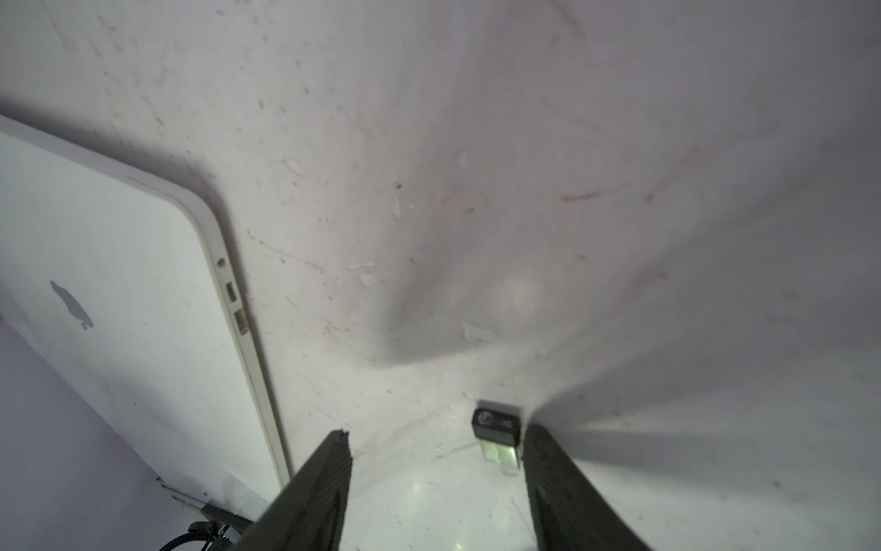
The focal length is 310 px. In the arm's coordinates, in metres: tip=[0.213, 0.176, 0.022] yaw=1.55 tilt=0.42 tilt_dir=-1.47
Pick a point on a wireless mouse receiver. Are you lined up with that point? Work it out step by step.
Wireless mouse receiver: at (495, 424)
Going straight down, the gripper lands at: (452, 408)
Gap right in the image ≈ 0.015 m
Gap up in the image ≈ 0.004 m
Image right, in the arm's axes = (cos(yaw), sin(yaw)) = (cos(1.55), sin(1.55)) = (0.021, 1.000)
Image up, in the arm's axes = (-sin(yaw), cos(yaw)) = (-1.000, 0.021)
Move = gap right · image right + gap up · image up = 0.015 · (0.021, 1.000) + 0.004 · (-1.000, 0.021) = (-0.004, 0.015) m
New position = tip + move = (0.213, 0.176) + (-0.004, 0.015) = (0.209, 0.191) m
Length of the move = √((-0.004)² + 0.015²) = 0.016 m
Lined up (within 0.02 m)? 0.016 < 0.02, so yes
